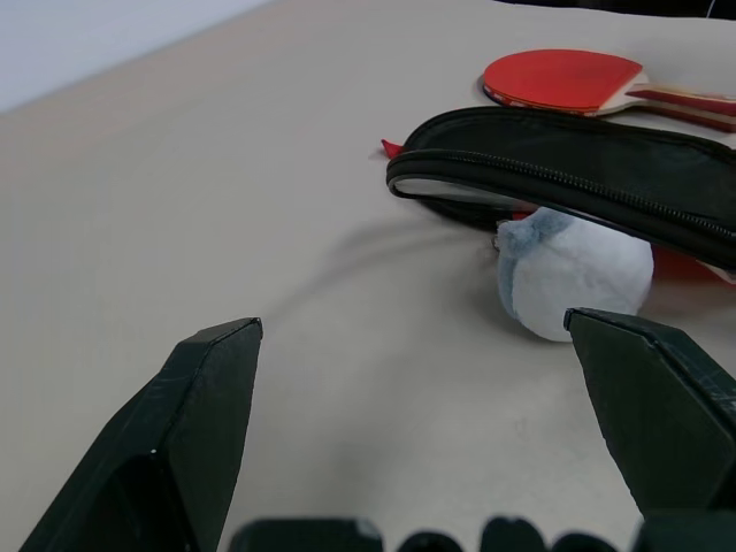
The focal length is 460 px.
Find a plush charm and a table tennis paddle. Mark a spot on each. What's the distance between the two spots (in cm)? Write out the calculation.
Plush charm: pixel (564, 261), depth ≈ 18.8 cm
Table tennis paddle: pixel (596, 92), depth ≈ 40.0 cm
Difference in the image plane ≈ 20.0 cm
Depth difference = 40.0 - 18.8 = 21.2 cm
Distance = sqrt(difference in the image plane^2 + depth difference^2) = sqrt(20.0^2 + 21.2^2) = 29.1 cm
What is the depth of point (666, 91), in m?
0.38
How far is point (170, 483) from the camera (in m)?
0.06
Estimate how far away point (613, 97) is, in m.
0.39
